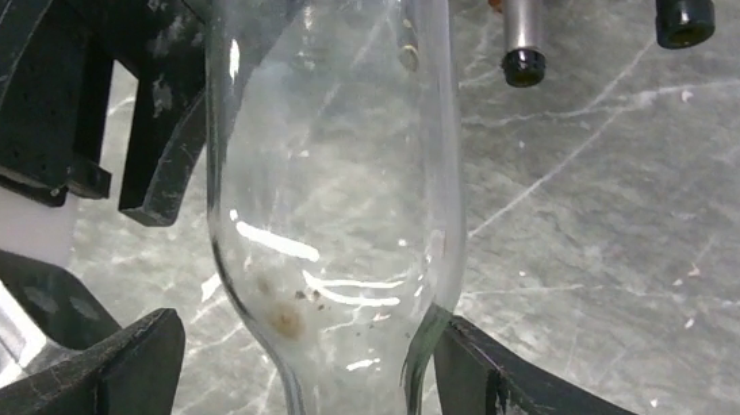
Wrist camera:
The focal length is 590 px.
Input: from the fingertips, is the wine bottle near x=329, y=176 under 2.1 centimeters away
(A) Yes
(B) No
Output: (B) No
